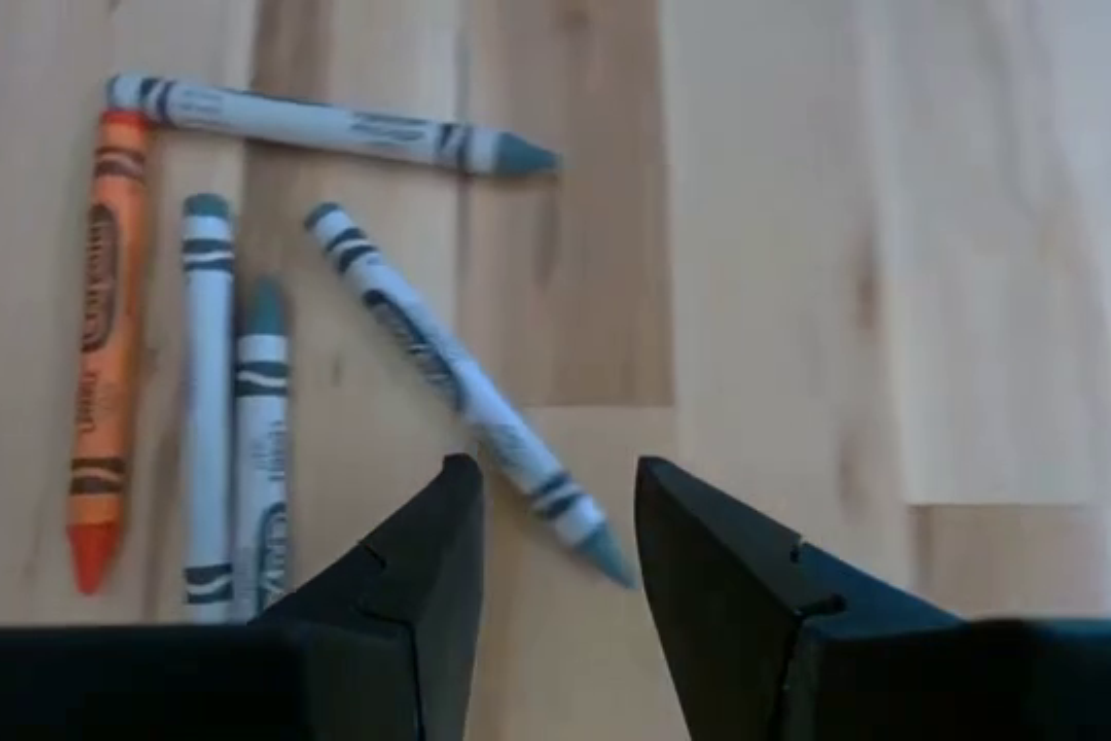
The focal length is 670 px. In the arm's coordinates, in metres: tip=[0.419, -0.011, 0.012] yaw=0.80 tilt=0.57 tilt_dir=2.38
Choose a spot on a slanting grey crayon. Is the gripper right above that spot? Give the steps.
Slanting grey crayon: at (453, 381)
Going straight down, the gripper lands at: (562, 487)
Gap right in the picture ≈ -0.022 m
Gap up in the picture ≈ 0.021 m
Picture right, in the arm's axes = (cos(yaw), sin(yaw)) = (cos(0.80), sin(0.80)) = (0.697, 0.717)
Picture up, in the arm's axes = (-sin(yaw), cos(yaw)) = (-0.717, 0.697)
Move = gap right × picture right + gap up × picture up = -0.022 × (0.697, 0.717) + 0.021 × (-0.717, 0.697) = (-0.030, -0.001) m
Target = tip + move = (0.419, -0.011) + (-0.030, -0.001) = (0.389, -0.012) m
Length of the move = √((-0.030)² + (-0.001)²) = 0.030 m
Lined up (within 0.02 m)? 0.030 ≥ 0.02, so no
